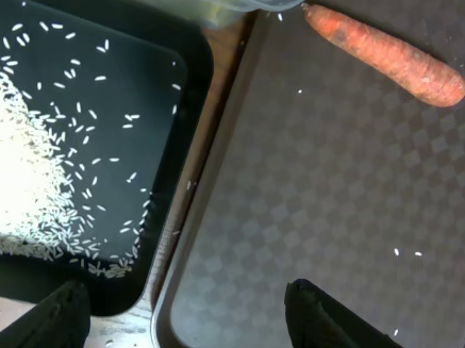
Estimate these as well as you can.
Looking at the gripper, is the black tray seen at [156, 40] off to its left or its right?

Left

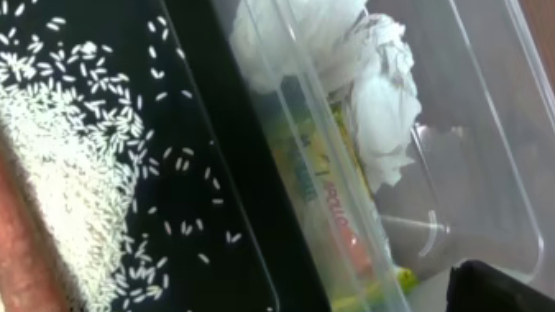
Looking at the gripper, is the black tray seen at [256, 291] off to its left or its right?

Right

